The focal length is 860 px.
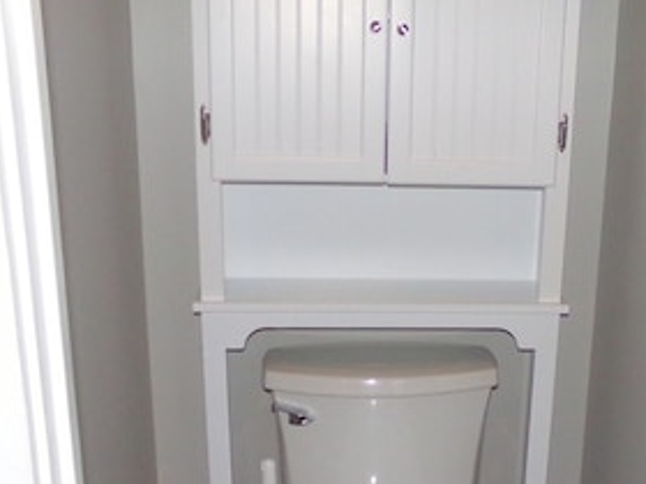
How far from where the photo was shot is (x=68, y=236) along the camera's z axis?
1.32 meters

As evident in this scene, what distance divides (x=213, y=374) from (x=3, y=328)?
3.52 ft

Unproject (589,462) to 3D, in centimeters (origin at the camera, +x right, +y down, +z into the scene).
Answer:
(58, 48, 178)

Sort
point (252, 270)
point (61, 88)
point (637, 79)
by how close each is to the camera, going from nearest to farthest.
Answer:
point (61, 88)
point (637, 79)
point (252, 270)

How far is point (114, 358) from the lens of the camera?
157cm

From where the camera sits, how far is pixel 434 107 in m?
1.62

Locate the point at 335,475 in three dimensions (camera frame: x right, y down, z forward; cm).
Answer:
(2, 46, 165)

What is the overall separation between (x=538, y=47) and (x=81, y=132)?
0.80m

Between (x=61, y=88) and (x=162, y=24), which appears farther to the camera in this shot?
(x=162, y=24)

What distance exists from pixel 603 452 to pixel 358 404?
20.6 inches

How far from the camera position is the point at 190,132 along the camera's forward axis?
178 cm

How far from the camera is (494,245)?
5.96 ft

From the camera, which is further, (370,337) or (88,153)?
(370,337)

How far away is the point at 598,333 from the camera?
5.73 ft

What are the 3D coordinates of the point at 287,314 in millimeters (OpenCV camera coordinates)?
(-65, 141, 1659)

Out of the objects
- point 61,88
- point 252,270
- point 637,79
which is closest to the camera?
point 61,88

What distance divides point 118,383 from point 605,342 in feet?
3.10

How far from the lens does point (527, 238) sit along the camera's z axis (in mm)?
1813

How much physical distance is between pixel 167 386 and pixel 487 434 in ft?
2.30

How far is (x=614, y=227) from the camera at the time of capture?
5.46ft

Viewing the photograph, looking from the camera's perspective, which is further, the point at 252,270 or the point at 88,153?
the point at 252,270

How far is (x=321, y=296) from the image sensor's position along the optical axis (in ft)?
5.62

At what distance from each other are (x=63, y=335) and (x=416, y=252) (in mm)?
1182
